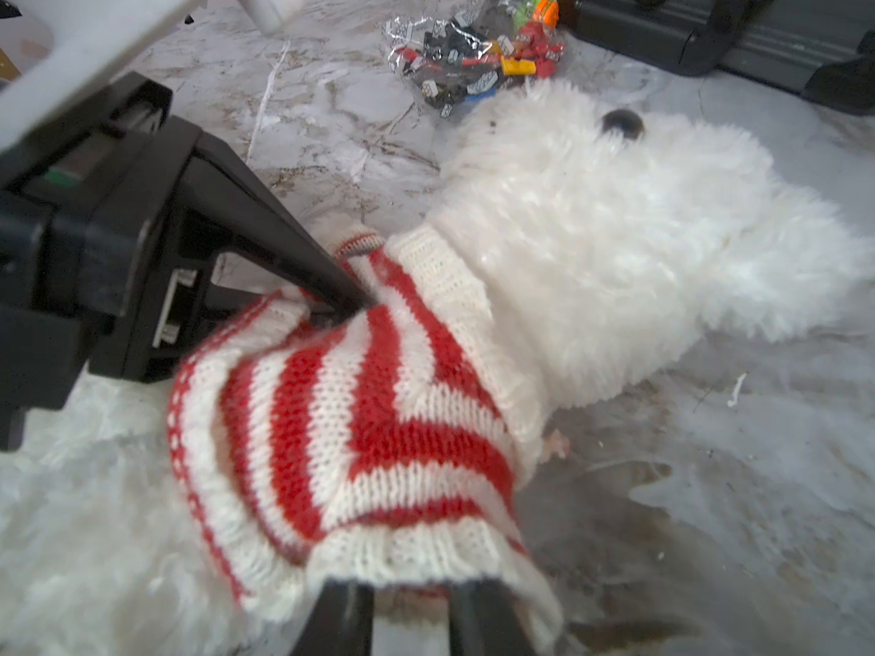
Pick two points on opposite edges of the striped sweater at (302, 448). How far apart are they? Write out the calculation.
Physical span ≈ 9.6 cm
Edge pixels: (171, 457), (541, 432)
Span in the image = √((541 - 171)² + (457 - 432)²) = 371 px
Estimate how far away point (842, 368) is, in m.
0.177
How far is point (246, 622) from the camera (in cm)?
15.7
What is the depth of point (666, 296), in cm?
13.9
